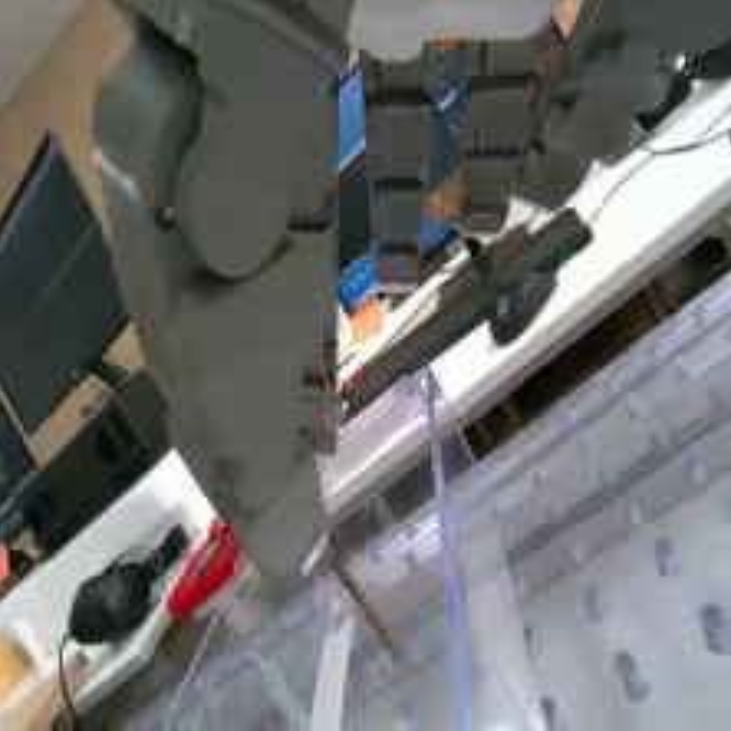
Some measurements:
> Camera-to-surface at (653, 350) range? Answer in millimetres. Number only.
226
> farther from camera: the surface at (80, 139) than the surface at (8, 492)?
Yes
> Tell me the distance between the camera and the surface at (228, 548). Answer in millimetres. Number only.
659
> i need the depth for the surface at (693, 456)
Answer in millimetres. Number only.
165
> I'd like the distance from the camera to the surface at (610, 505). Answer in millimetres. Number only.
175
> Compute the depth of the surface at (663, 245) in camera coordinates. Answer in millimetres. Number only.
482
